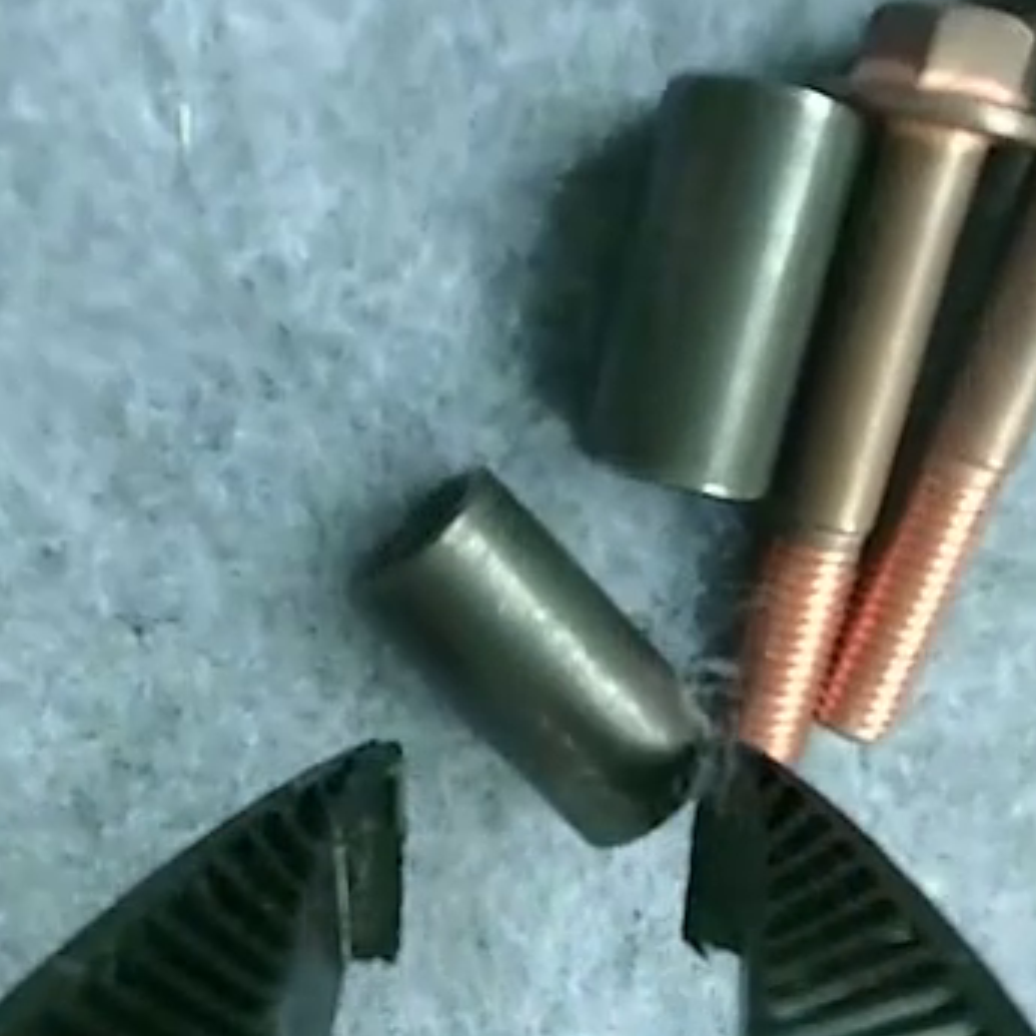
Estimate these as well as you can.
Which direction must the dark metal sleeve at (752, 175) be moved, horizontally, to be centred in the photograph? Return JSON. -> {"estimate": "left"}
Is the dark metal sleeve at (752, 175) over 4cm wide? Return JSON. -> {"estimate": false}
